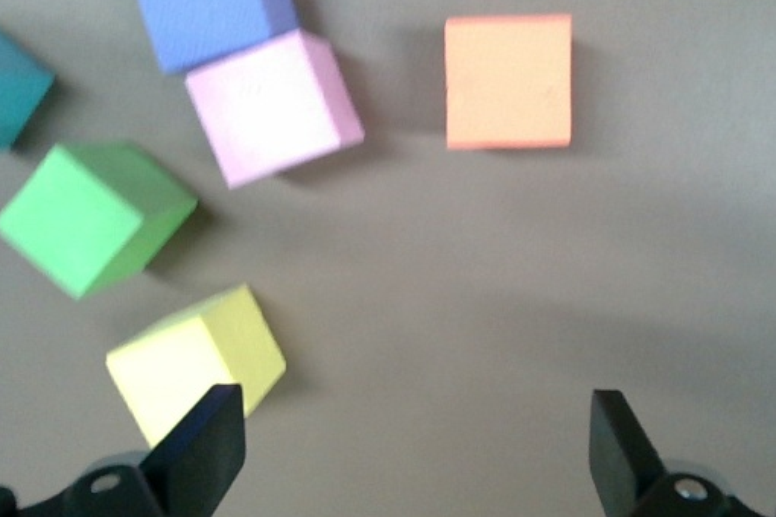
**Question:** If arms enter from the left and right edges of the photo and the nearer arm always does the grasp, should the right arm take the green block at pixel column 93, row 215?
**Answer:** no

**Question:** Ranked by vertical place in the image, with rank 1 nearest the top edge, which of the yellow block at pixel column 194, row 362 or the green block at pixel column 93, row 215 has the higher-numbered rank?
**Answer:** the yellow block

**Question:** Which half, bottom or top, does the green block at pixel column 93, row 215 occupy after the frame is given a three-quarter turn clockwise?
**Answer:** bottom

